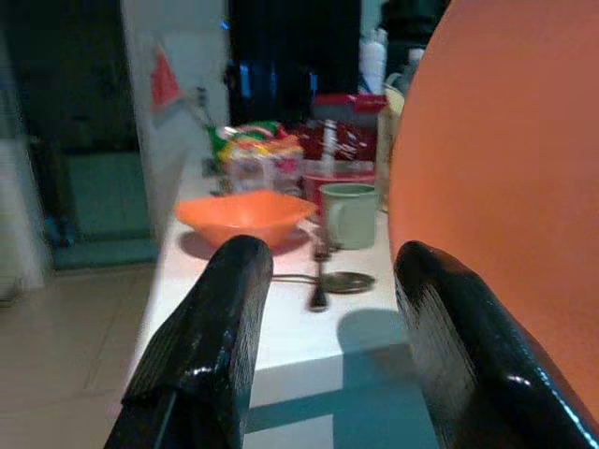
What is the distance between the camera and point <280, 362>, in centimetres? No need to be exact. Leave out the unit. Answer: 30
How much larger is the depth of point <367, 252> than that of point <507, 353>, in centimetres? No need to be exact. Leave out the unit. Answer: 47
Could you estimate how far point <221, 306> is from the camera, in centimetres? No need to be exact. Leave out the unit. Answer: 7
Between point <307, 410> and point <362, 91>, which is further from where the shot was taken? Answer: point <362, 91>
Where along the depth axis is point <290, 69>, counting from the camera, in centimetres? No need to be exact. Leave out the unit. Answer: 84
